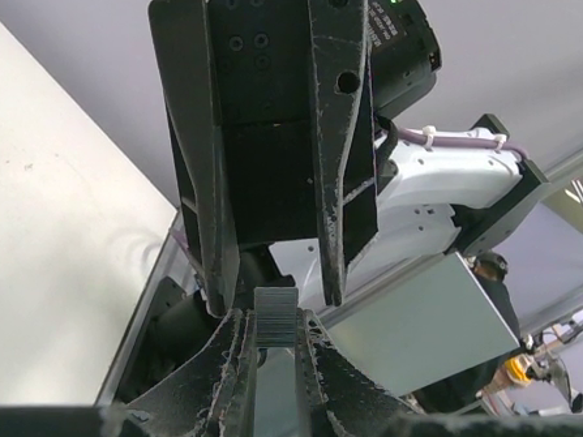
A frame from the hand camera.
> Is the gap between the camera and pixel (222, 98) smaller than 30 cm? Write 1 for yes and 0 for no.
1
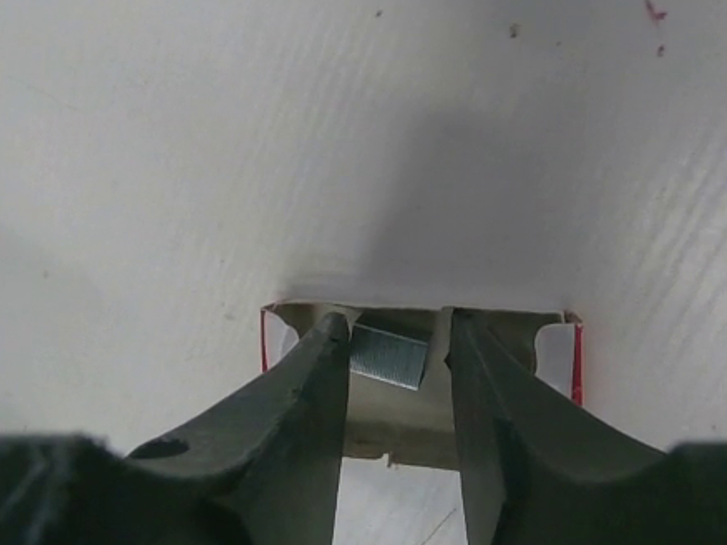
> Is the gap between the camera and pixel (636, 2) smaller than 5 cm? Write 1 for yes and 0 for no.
0
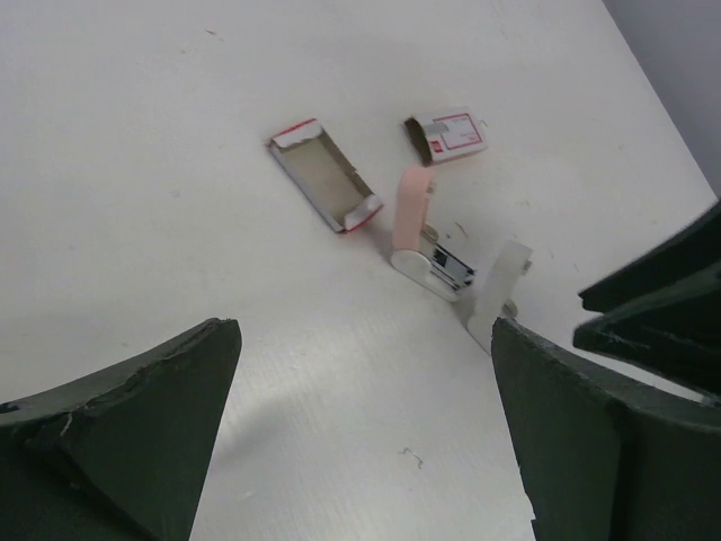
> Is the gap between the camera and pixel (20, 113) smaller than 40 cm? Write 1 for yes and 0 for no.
1
